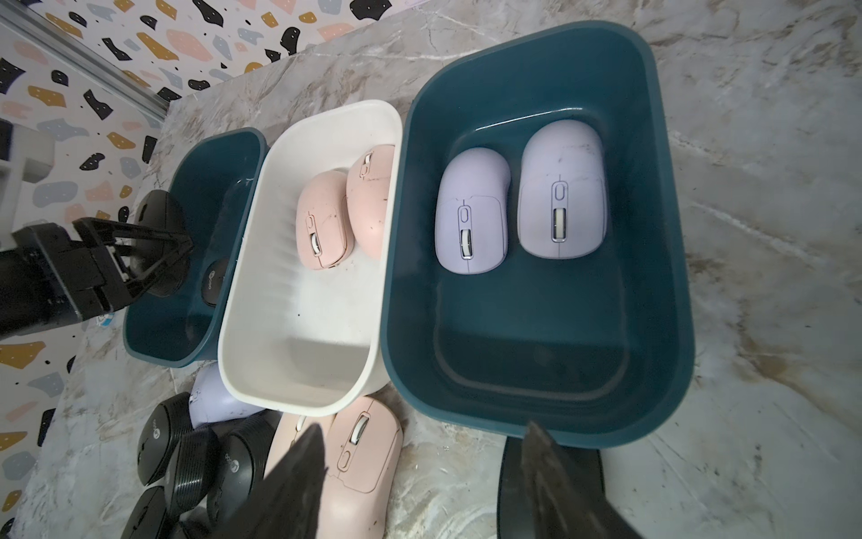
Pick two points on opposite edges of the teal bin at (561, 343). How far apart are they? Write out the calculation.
Actual span ≈ 16.2 cm
Edges: (389, 257), (679, 225)
Span in the image = √((679 - 389)² + (257 - 225)²) = 292 px
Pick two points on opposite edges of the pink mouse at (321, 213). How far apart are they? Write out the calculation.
Actual span ≈ 9.4 cm
Edges: (317, 174), (328, 267)
Span in the image = √((328 - 317)² + (267 - 174)²) = 94 px
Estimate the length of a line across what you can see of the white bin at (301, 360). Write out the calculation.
Actual span ≈ 25.1 cm
Edges: (300, 414), (317, 114)
Span in the image = √((317 - 300)² + (414 - 114)²) = 300 px
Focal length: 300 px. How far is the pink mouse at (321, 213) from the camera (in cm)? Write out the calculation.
Distance from the camera = focal length × actual span / span in the image = 300 × 9.4 / 94 = 30.0 cm
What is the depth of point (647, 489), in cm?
17.6
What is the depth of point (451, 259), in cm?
23.7
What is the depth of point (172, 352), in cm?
31.5
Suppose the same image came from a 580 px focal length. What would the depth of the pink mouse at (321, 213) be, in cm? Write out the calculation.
Distance from the camera = focal length × actual span / span in the image = 580 × 9.4 / 94 = 58.0 cm
